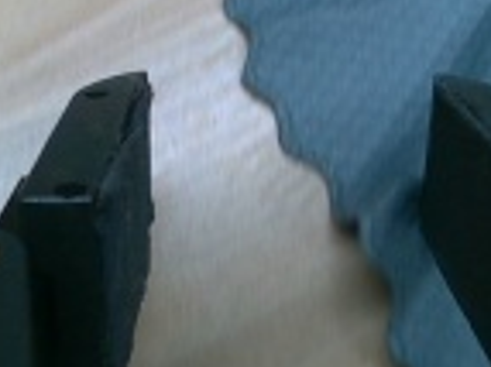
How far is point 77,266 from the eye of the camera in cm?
7.3

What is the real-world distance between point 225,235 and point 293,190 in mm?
13

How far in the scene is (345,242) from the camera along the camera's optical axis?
11.7cm

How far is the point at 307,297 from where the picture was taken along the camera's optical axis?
113 mm

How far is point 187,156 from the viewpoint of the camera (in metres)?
0.12

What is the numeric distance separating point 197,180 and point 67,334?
46 millimetres

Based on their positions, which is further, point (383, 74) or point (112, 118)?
point (383, 74)

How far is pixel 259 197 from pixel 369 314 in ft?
0.08

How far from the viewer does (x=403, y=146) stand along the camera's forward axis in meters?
0.12

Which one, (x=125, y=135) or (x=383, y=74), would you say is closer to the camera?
(x=125, y=135)

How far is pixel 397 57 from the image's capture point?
12.8 cm

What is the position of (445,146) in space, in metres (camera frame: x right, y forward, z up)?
(0.024, 0.093, 0.005)

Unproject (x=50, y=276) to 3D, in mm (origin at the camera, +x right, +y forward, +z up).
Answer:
(-19, 73, -9)

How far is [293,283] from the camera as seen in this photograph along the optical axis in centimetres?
11.3

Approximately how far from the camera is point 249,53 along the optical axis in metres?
0.12

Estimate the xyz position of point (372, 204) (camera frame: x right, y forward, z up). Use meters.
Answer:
(0.020, 0.119, -0.003)

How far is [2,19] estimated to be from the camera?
0.402 ft

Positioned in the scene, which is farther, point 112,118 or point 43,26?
point 43,26

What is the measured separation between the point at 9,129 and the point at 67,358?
5.2 cm
